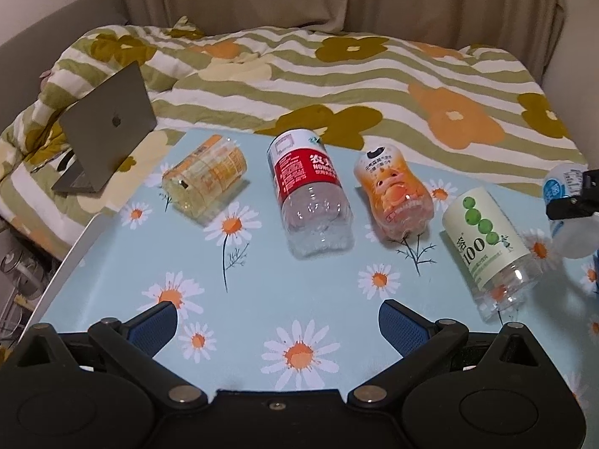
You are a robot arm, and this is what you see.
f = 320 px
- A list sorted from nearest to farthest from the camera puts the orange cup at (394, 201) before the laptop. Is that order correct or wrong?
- correct
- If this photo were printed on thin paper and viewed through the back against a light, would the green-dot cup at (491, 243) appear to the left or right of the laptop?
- left
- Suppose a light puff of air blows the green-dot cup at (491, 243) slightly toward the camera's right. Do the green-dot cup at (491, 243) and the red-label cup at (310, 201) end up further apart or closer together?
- further apart
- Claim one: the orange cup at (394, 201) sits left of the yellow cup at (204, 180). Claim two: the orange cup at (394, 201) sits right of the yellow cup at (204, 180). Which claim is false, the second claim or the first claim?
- the first claim
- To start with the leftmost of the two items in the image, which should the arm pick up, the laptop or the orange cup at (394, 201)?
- the laptop
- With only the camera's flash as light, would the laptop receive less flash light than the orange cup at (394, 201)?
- yes
